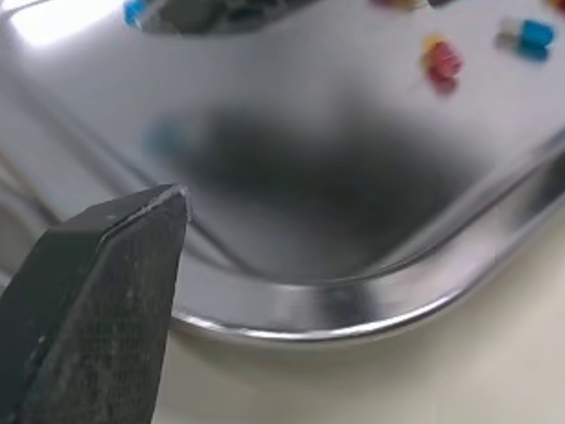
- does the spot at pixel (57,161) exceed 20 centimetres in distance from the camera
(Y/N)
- N
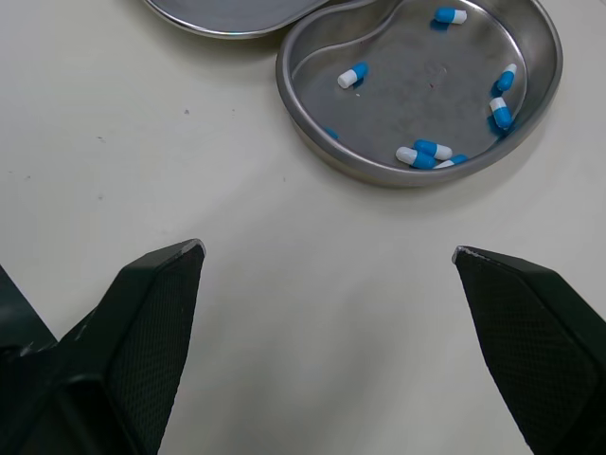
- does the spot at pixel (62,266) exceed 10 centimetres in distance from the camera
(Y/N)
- Y
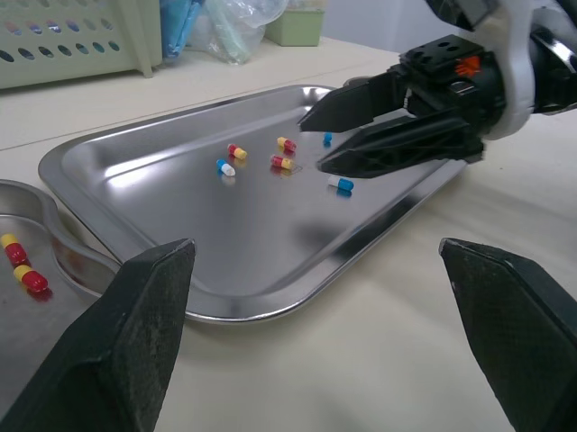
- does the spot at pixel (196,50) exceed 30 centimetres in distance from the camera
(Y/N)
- Y
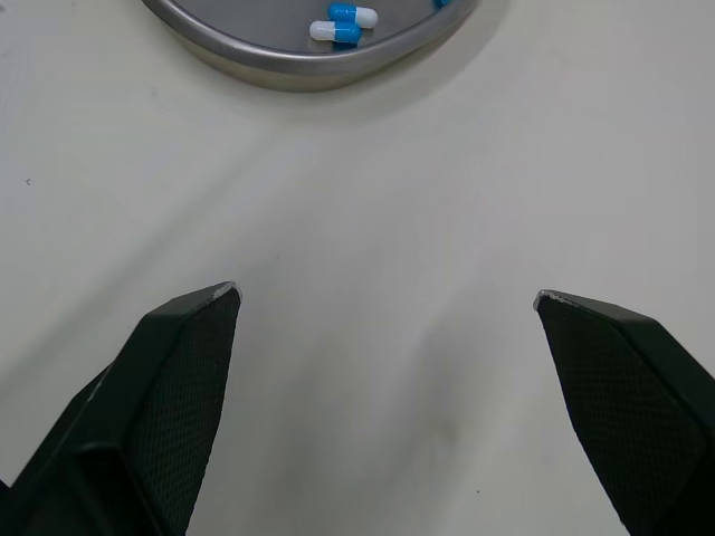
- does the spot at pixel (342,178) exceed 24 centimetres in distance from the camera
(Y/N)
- N
